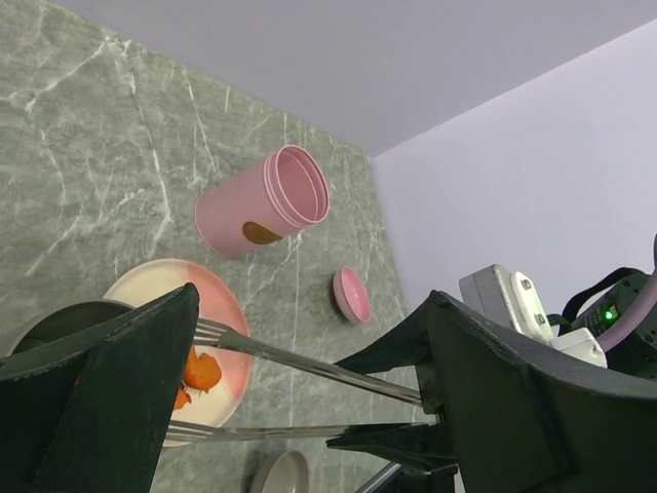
The gap from the gripper tips to the plate at pixel (x=151, y=279) is around 0.369 metres.
Along the gripper's pointing direction, the pink cup at pixel (x=277, y=197) lies ahead of the fingertips by 0.265 metres.
In the photo, the pink cup at pixel (x=277, y=197) is found to the left of the gripper.
